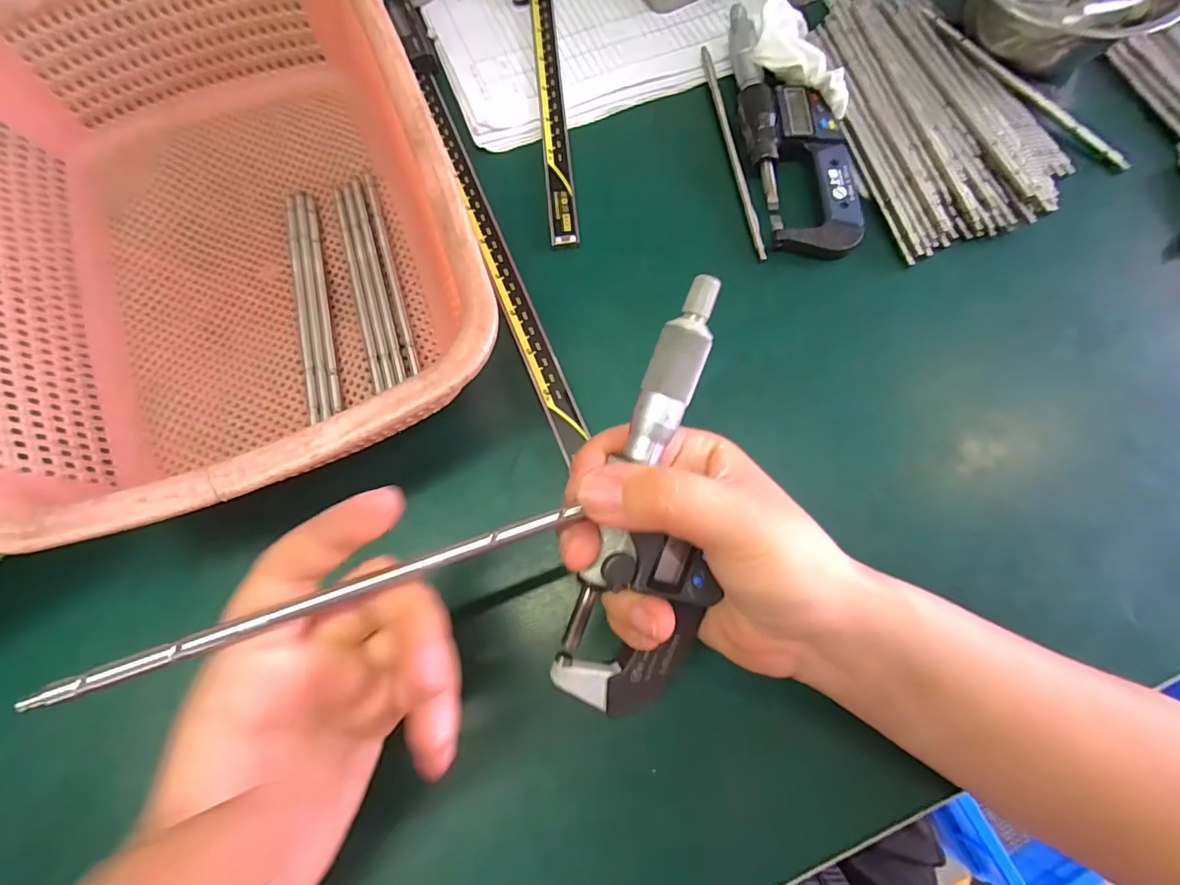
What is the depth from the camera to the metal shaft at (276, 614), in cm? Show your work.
Edge pixels: (14, 708), (580, 514)
Real size across the line of sight ≈ 17.7 cm
Apparent size = √((580 - 14)² + (708 - 514)²) = 598 px
Focal length ≈ 540 px
Distance = focal length · real size / apparent size = 540 · 17.7 / 598 = 16.0 cm
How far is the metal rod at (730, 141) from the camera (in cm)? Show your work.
Edge pixels: (703, 47), (762, 260)
Real size across the line of sight ≈ 13.3 cm
Apparent size = √((762 - 703)² + (260 - 47)²) = 221 px
Distance = focal length · real size / apparent size = 540 · 13.3 / 221 = 32.5 cm
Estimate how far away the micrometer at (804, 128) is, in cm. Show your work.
Edge pixels: (740, 4), (812, 257)
Real size across the line of sight ≈ 15.6 cm
Apparent size = √((812 - 740)² + (257 - 4)²) = 263 px
Distance = focal length · real size / apparent size = 540 · 15.6 / 263 = 32.0 cm
